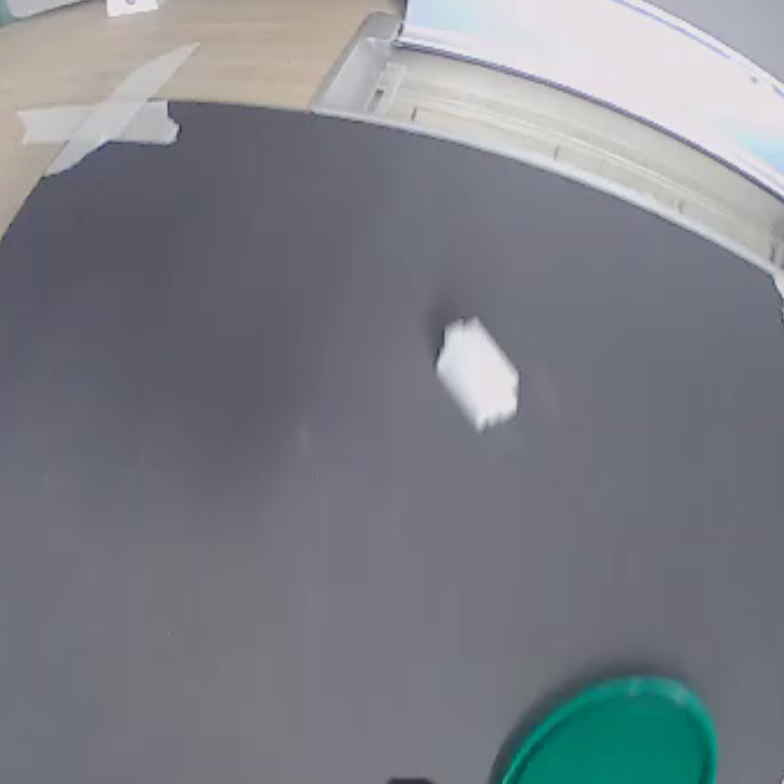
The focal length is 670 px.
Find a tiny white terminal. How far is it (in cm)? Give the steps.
Location: (480, 371)
Edge pixels: (445, 330), (509, 418)
Size in the image = √((509 − 445)² + (418 − 330)²) = 109 px
Real size ≈ 3.3 cm
Depth = focal length × real size ÷ size in the image = 670 × 3.3 ÷ 109 = 20.3 cm
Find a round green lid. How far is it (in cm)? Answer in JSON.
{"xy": [610, 782], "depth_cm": 17.7}
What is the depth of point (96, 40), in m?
0.280
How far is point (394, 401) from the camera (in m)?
0.213
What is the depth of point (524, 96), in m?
0.300
